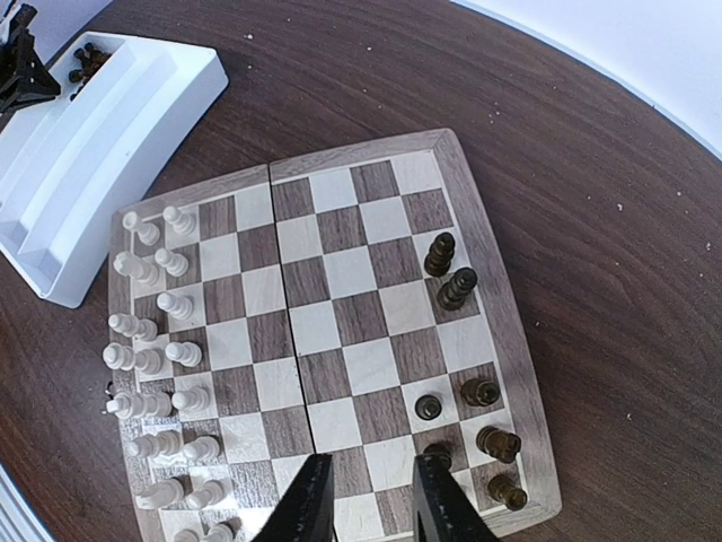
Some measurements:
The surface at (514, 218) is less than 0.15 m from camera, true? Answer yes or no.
No.
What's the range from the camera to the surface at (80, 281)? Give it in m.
0.262 m.
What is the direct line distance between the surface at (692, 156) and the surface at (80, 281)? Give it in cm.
60.8 cm.
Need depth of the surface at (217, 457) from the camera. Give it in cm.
21.1 cm.
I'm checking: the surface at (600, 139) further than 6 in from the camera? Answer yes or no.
Yes.
